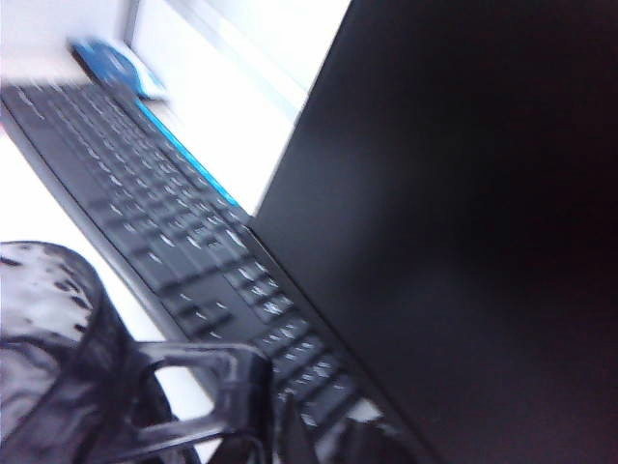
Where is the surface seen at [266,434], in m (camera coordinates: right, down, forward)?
(-0.010, 0.040, 0.087)

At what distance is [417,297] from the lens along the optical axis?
230 mm

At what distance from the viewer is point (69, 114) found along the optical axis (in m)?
0.425

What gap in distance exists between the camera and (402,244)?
0.229 meters

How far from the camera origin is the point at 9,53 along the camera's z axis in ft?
1.908

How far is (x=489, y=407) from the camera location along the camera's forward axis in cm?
21.7

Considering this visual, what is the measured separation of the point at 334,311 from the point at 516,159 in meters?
0.138

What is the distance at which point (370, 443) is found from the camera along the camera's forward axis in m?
0.298

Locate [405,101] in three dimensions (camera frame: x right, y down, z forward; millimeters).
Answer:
(44, -62, 212)

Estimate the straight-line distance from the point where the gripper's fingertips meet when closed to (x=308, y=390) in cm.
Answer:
22.8

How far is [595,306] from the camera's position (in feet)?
0.582

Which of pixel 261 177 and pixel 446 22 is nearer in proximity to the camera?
pixel 446 22

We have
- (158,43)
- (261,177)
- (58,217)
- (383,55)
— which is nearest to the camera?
(383,55)

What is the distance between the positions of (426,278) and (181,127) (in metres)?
0.478

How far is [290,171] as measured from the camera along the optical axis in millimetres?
271

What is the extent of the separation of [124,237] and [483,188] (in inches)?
10.58

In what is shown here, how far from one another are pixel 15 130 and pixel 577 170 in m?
0.431

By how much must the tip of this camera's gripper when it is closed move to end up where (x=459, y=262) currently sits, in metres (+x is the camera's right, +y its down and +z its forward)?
(0.078, -0.022, 0.115)

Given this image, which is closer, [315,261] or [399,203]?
[399,203]

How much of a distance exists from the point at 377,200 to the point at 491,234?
0.061m

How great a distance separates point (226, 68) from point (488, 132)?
17.21 inches

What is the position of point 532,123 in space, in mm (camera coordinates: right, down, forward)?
(88, -43, 178)

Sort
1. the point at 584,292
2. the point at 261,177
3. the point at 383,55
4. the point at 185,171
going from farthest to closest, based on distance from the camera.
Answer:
1. the point at 261,177
2. the point at 185,171
3. the point at 383,55
4. the point at 584,292

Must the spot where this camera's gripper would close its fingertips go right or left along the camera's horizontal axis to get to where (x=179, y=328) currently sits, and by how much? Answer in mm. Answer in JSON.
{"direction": "left", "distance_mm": 85}

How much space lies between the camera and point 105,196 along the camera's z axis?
0.367 meters

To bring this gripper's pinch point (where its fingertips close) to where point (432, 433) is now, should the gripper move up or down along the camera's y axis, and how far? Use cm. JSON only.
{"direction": "down", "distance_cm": 7.5}

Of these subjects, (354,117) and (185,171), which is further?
(185,171)
